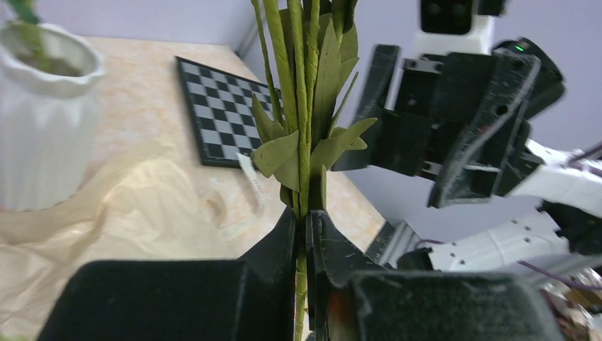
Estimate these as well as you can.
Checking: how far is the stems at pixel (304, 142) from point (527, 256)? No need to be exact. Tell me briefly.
Somewhere around 53 cm.
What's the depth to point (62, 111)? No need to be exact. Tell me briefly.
Depth: 24 cm.
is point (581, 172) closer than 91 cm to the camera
Yes
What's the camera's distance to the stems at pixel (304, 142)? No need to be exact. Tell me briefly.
Maybe 11 cm.
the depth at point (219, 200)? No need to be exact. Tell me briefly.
Close to 55 cm.
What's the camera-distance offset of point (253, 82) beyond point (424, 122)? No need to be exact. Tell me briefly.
By about 61 cm.
